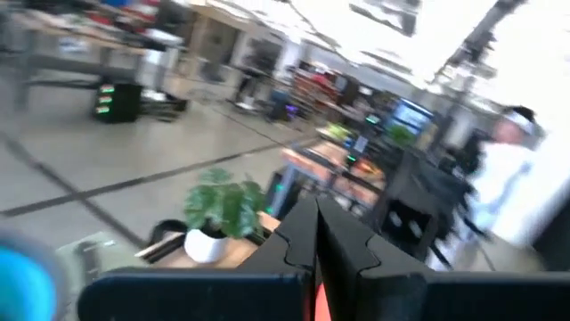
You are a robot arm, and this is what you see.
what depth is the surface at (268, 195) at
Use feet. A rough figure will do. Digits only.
7
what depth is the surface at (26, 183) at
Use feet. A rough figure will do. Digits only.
7
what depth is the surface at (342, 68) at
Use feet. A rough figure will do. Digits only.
15
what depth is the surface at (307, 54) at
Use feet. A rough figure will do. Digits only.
15
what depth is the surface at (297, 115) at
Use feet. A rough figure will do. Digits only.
16
